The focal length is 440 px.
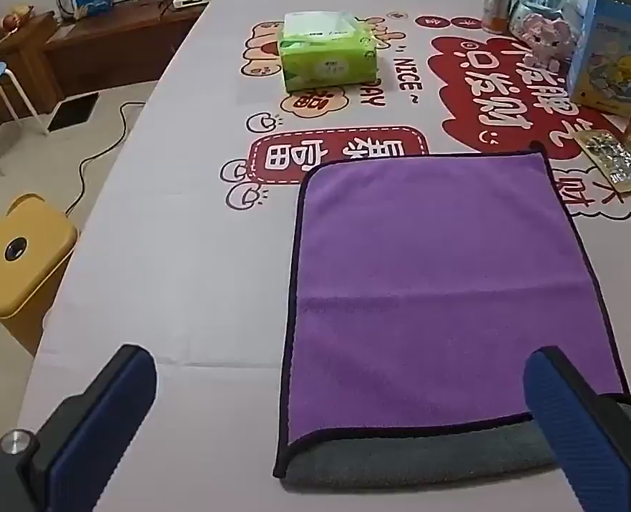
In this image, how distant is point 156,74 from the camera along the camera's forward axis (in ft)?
6.733

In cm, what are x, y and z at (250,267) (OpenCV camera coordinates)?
(-6.2, 1.1, 42.0)

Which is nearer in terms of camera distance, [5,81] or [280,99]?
[280,99]

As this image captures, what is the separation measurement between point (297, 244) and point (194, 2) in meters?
1.922

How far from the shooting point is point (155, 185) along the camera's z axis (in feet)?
1.651

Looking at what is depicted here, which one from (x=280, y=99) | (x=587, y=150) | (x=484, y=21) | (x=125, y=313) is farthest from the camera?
(x=484, y=21)

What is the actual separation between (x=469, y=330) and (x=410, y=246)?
0.101m

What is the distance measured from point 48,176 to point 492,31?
6.177ft

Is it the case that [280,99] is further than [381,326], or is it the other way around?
[280,99]

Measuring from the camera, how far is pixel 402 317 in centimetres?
36.9

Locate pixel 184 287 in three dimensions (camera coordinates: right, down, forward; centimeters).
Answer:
(-12.7, 3.2, 41.3)

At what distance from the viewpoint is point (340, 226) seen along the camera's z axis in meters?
0.434

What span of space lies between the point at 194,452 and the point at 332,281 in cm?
19.2

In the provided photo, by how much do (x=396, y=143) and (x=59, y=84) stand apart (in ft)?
7.862

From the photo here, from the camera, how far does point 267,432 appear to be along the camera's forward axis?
1.064 feet

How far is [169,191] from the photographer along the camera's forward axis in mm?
495

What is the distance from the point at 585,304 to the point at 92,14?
2.663 meters

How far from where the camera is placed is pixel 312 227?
0.437 meters

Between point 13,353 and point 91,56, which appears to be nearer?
point 13,353

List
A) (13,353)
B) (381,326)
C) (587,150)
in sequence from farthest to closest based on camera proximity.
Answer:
(13,353), (587,150), (381,326)

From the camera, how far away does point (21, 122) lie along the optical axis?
2074 mm

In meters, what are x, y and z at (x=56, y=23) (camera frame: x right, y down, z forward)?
(-1.539, -1.316, 1.972)

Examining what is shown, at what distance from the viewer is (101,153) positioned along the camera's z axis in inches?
70.04
